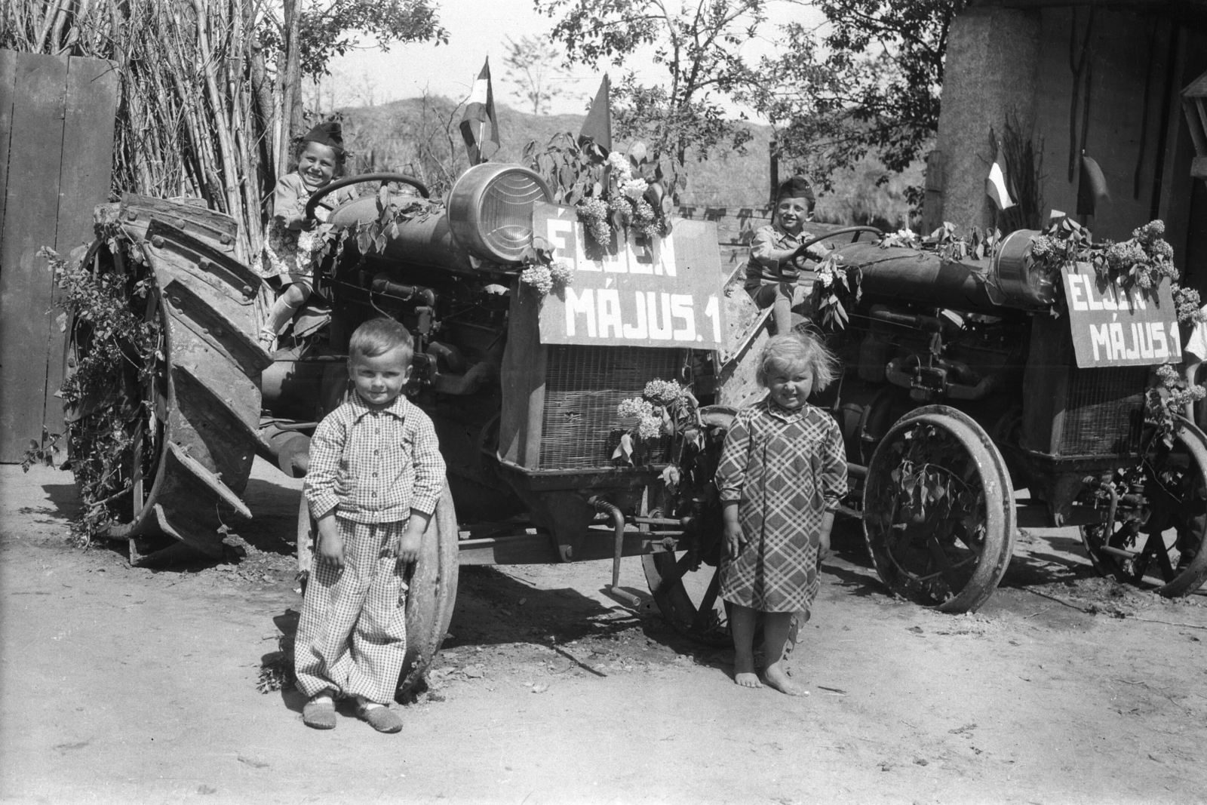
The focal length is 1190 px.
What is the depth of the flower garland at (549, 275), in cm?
396.1
